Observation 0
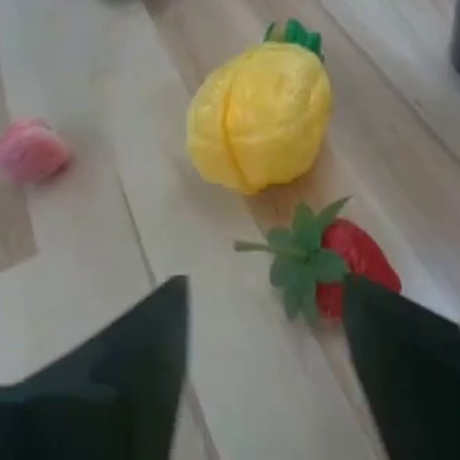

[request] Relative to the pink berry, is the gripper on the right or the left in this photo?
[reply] right
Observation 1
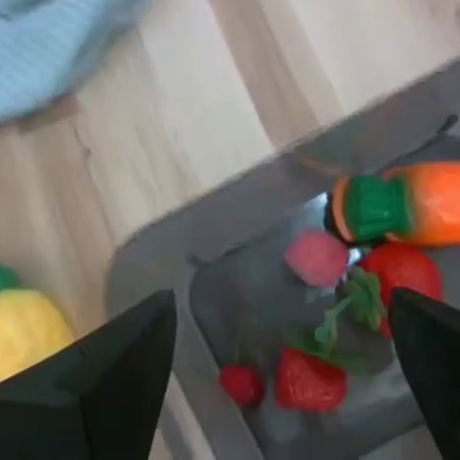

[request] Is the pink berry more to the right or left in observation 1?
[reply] right
